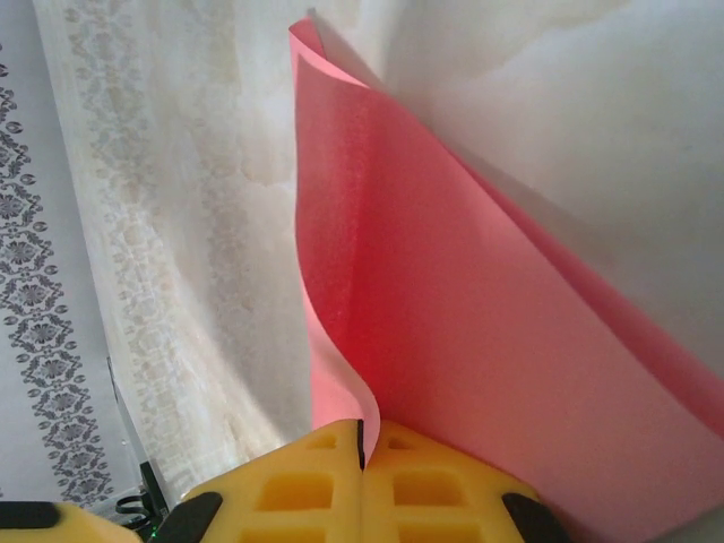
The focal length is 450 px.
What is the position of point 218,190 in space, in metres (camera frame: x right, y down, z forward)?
(-0.046, -0.028, 0.143)

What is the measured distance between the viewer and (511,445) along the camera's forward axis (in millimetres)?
67

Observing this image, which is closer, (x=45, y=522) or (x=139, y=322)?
(x=45, y=522)

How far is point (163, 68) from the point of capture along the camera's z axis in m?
0.162

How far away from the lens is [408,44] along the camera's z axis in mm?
67

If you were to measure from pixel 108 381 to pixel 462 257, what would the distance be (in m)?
0.745

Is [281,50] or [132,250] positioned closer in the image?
[281,50]

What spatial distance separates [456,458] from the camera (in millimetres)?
73

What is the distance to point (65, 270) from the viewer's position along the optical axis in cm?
58.3

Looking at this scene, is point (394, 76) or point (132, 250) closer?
point (394, 76)

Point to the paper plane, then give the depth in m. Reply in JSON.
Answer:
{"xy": [453, 317], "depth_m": 0.071}

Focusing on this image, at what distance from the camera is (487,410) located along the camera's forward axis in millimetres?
69

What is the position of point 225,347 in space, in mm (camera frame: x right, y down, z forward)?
(-54, 28, 175)

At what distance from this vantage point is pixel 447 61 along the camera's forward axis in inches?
2.45

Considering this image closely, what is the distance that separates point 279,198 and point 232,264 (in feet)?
0.152

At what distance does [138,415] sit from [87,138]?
0.298 meters

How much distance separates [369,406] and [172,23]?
138 mm

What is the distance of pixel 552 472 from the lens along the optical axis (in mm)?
62
